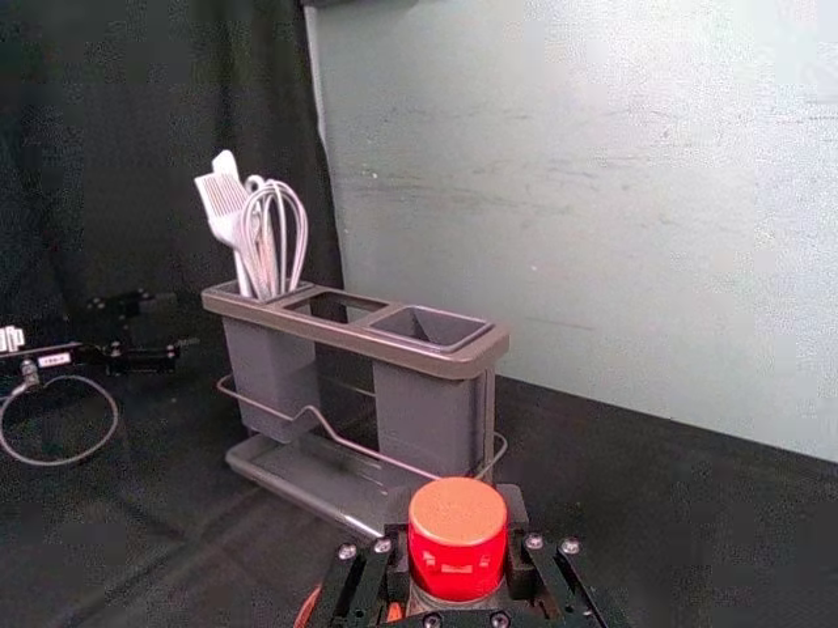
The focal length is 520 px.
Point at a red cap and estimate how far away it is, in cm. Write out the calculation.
Pixel: (457, 537)
Opposite edges: (409, 539), (507, 539)
Apparent span = 507 - 409 = 98 px
True span: about 2.5 cm
Distance from the camera = focal length * true span / apparent span = 520 * 2.5 / 98 = 13.3 cm
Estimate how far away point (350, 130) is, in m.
0.95
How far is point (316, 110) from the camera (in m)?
0.95
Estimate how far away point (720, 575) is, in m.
0.33
